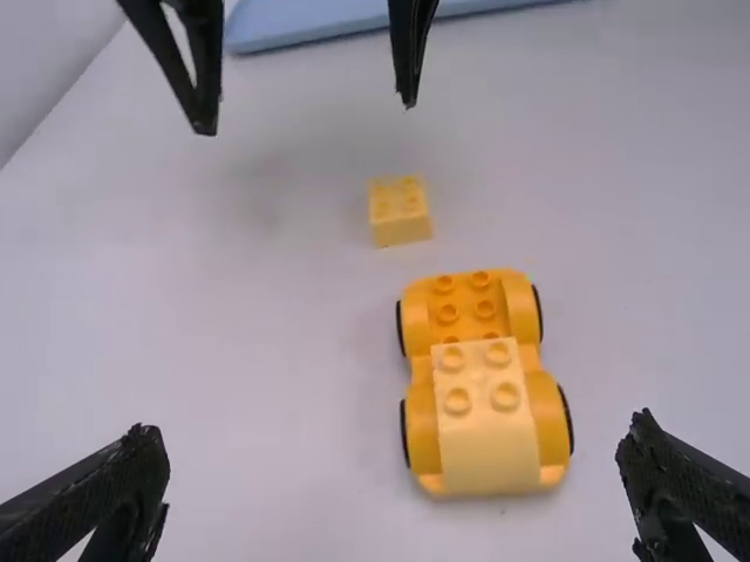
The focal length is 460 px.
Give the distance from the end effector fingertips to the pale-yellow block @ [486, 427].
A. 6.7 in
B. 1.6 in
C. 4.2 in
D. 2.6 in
D. 2.6 in
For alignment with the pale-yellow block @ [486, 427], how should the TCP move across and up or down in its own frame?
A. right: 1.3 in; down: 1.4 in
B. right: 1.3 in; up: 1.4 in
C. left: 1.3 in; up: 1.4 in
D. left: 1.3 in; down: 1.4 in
A. right: 1.3 in; down: 1.4 in
